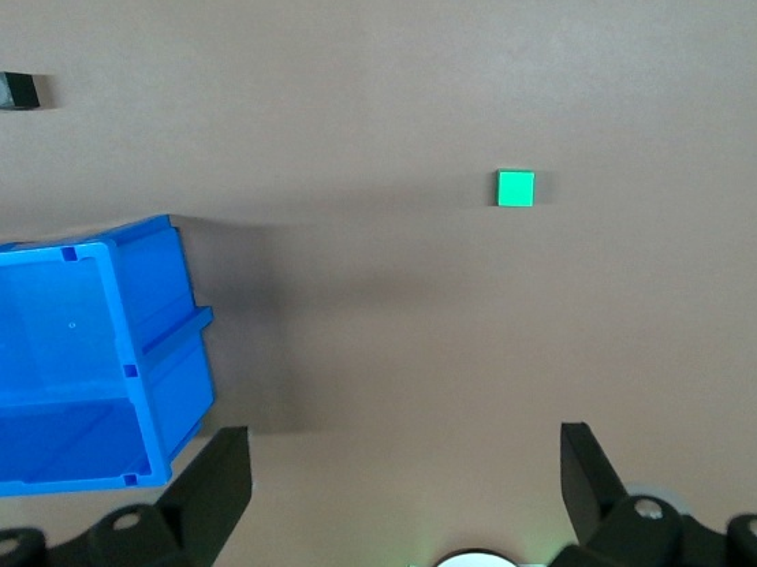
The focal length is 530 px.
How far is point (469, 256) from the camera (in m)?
0.599
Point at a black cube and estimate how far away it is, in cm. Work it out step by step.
Position in the image: (19, 92)
Edges: (20, 73), (20, 109)
Size in pixels = 109 - 73 = 36 px
True size ~ 4.0 cm
Distance from the camera = focal length * true size / size in pixels = 530 * 4.0 / 36 = 58.9 cm
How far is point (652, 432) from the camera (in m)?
0.638
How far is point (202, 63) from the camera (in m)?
0.565
